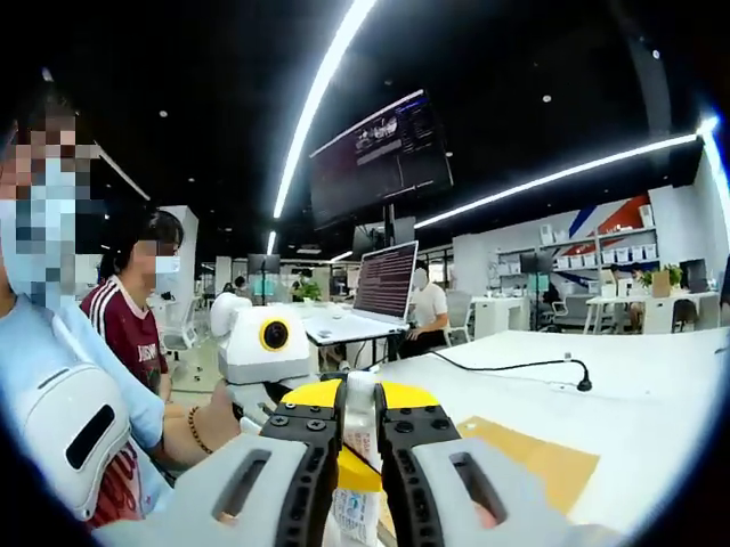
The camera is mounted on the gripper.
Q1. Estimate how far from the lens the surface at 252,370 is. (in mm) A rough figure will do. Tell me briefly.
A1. Estimated at 162 mm.

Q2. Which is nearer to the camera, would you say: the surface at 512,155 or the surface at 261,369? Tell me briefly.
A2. The surface at 261,369 is closer.

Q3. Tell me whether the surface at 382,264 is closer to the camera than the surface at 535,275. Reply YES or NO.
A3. YES.

